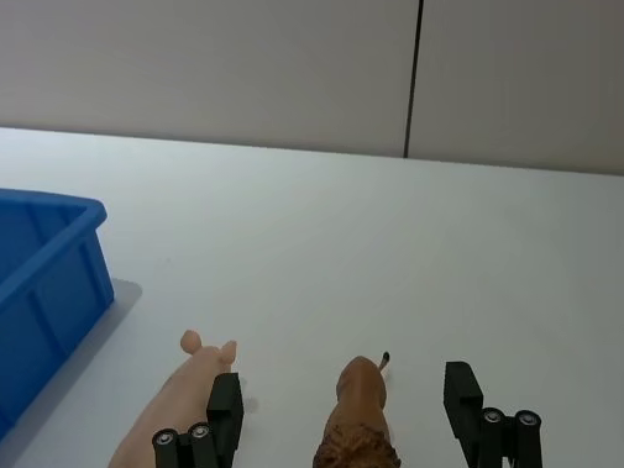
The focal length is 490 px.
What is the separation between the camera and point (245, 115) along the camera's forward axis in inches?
21.54

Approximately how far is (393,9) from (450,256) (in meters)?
0.244

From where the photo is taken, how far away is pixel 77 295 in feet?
0.962

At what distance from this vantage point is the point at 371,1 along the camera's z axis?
1.513ft

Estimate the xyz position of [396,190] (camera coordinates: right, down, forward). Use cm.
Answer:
(8.0, -4.1, 46.5)

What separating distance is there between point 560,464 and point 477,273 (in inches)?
6.12

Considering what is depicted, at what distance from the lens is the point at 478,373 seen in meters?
0.278

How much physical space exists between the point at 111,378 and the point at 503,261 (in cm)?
28.6

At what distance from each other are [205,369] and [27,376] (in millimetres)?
103

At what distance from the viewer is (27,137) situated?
1.883 feet

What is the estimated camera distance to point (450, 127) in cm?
51.2

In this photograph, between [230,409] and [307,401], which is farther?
[307,401]

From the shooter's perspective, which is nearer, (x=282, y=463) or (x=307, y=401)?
(x=282, y=463)

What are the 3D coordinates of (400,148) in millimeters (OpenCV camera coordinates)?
(97, -93, 534)

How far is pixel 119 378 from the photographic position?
0.912ft

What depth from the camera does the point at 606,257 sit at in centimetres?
37.3

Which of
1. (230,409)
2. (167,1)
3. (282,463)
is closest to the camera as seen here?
(230,409)

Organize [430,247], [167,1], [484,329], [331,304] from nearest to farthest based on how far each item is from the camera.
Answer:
[484,329] → [331,304] → [430,247] → [167,1]

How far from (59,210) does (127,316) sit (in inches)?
3.14

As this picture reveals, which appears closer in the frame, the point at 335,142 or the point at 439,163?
the point at 439,163

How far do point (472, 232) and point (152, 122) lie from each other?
1.251ft

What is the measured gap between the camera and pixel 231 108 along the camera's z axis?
54.5cm

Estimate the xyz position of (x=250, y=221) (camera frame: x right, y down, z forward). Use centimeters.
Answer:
(-5.3, -1.0, 42.1)
